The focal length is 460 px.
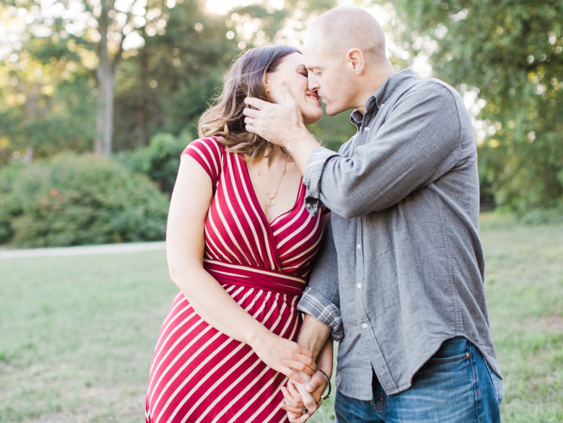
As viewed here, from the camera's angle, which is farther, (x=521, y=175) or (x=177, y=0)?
(x=177, y=0)

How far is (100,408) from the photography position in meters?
3.66

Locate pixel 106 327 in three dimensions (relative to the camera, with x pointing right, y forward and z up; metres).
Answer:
(-2.13, 5.63, -1.42)

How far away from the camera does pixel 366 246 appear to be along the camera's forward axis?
5.41 ft

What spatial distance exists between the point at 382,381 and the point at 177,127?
76.1 feet

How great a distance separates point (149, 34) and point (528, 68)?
60.8 feet

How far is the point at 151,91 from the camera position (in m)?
25.9

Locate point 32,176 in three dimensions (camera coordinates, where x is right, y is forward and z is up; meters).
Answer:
(-8.93, 16.56, 1.27)

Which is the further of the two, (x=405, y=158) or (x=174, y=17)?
(x=174, y=17)

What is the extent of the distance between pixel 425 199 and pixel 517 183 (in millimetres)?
15340

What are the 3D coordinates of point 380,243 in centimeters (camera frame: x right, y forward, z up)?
(35, 162, -11)

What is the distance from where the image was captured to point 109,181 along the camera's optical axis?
17367 millimetres

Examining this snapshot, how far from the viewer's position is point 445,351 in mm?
1520

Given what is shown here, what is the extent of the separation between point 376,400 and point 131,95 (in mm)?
27109

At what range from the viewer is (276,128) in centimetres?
178

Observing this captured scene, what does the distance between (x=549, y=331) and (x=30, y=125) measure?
22398 millimetres

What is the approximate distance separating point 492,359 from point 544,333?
11.0ft

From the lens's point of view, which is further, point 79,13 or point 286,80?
point 79,13

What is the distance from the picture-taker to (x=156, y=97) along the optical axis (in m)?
25.9

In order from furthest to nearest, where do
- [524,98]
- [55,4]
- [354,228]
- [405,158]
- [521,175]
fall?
1. [55,4]
2. [521,175]
3. [524,98]
4. [354,228]
5. [405,158]

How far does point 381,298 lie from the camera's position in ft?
5.32

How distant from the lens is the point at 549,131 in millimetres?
12558

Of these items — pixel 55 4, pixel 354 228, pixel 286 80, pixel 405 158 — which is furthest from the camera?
pixel 55 4
